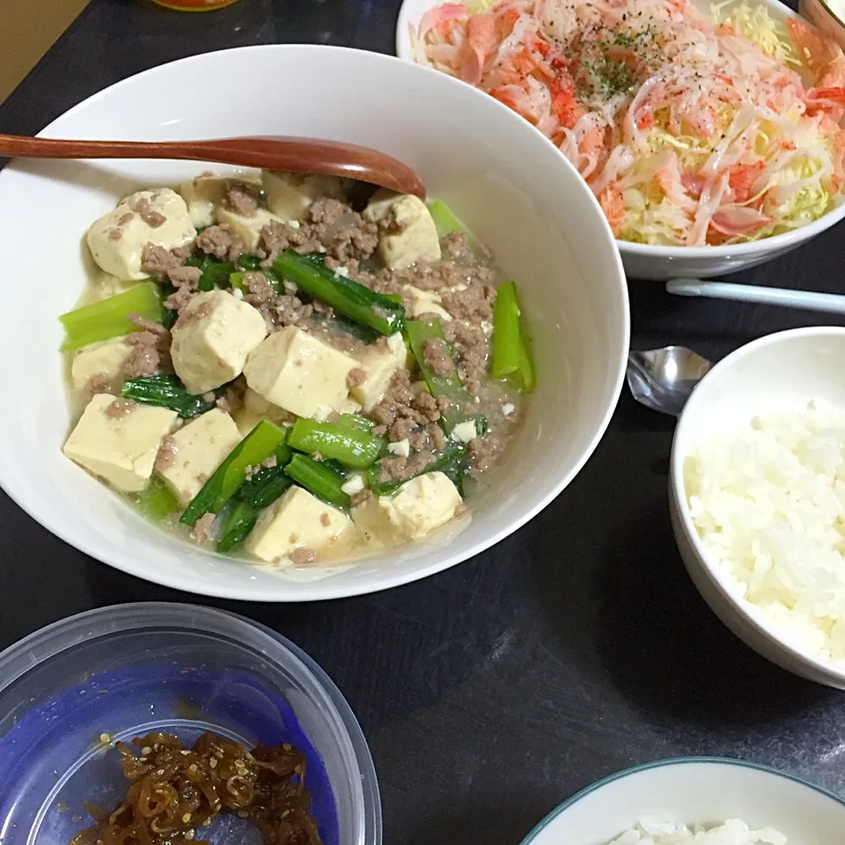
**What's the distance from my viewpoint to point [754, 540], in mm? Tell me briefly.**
I'd say 399 mm.

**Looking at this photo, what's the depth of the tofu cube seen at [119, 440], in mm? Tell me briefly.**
390 mm or so.

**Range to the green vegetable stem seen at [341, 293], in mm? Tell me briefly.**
It's about 423 mm away.

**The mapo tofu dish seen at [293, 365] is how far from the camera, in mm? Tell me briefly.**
Roughly 396 mm.

